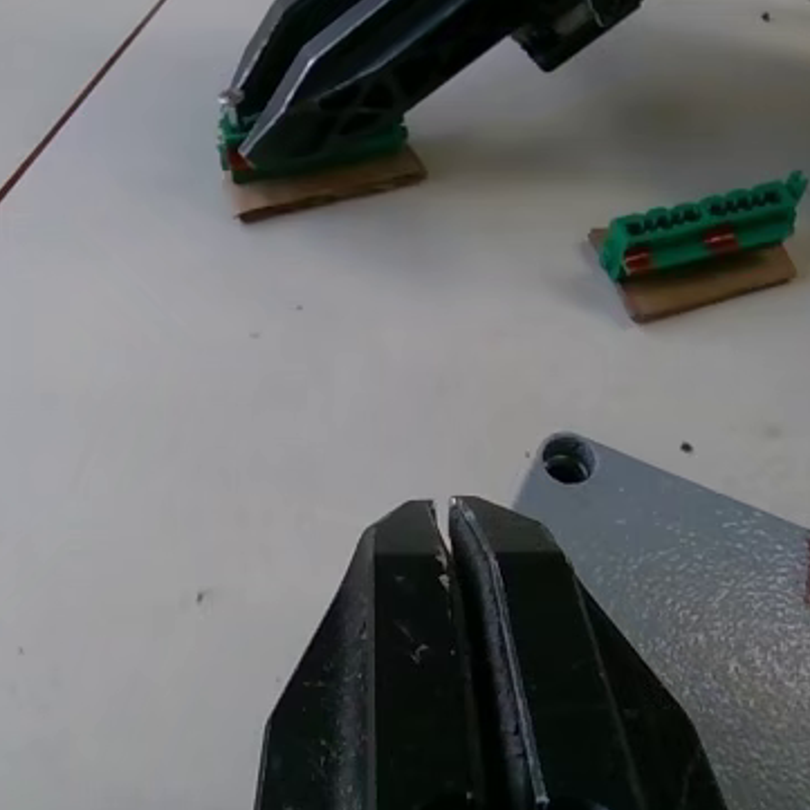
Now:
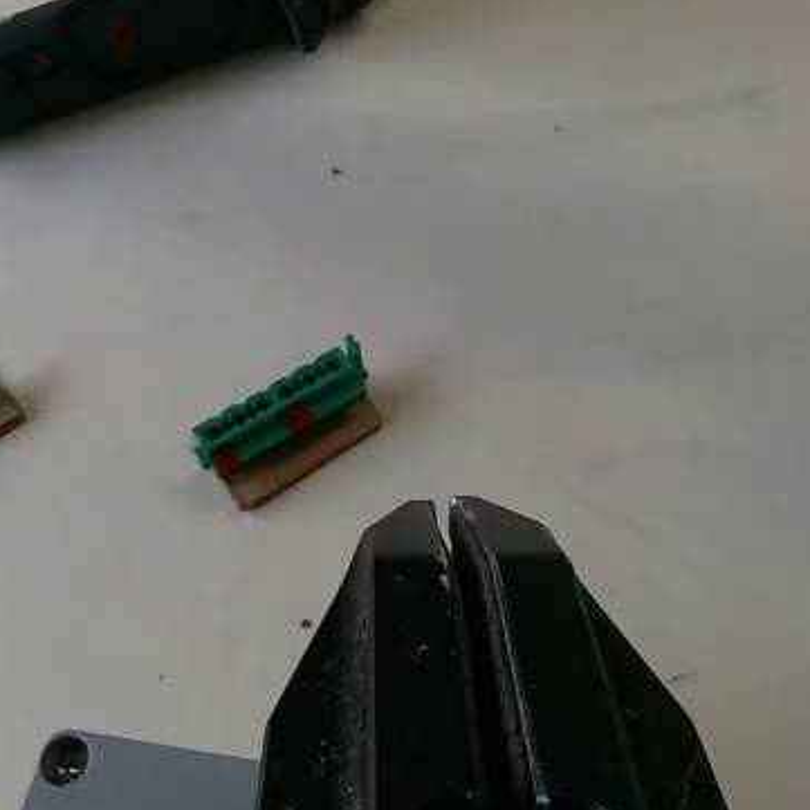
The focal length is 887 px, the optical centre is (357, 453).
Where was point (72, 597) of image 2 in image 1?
[450, 354]
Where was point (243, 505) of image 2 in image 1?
[635, 316]
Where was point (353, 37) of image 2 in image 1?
out of view
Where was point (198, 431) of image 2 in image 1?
[619, 224]
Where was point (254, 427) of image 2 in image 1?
[678, 236]
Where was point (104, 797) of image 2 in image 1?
[604, 506]
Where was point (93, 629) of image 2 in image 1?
[468, 389]
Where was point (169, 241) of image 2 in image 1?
hidden
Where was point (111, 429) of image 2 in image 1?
[502, 208]
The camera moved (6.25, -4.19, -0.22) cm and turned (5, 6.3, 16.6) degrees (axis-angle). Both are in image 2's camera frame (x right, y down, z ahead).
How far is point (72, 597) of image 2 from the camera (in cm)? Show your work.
Same point in image 1: (450, 354)
Lens distortion: small
With the camera's turn undone = (450, 354) rotated by (-5, -6.3, -16.6) degrees = (332, 423)
Shift in x = 332 − 72 = 260 px
Pixels from centre = 332 − 357 = -25 px
Depth = (focal length × move right − pixels from centre × move ahead) / shift = (887 × 6.25 − (-25) × (-0.22)) / 260 = (5543.75 − 5.5) / 260 = 5538.25 / 260 = 21.3 cm
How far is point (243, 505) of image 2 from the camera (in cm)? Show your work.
Same point in image 1: (635, 316)
Lens distortion: small
With the camera's turn undone = (635, 316) rotated by (-5, -6.3, -16.6) degrees = (492, 339)
Shift in x = 492 − 243 = 249 px
Pixels from centre = 492 − 357 = 135 px
Depth = (focal length × move right − pixels from centre × move ahead) / shift = (887 × 6.25 − 135 × (-0.22)) / 249 = (5543.75 − (-29.7)) / 249 = 5573.45 / 249 = 22.4 cm
